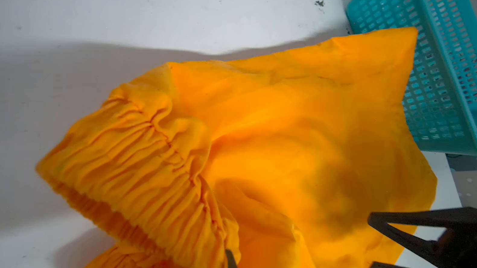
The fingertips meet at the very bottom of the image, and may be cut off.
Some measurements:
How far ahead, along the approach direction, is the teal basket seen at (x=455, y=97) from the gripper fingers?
0.218 m
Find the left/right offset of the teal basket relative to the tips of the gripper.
Right: 0.342 m
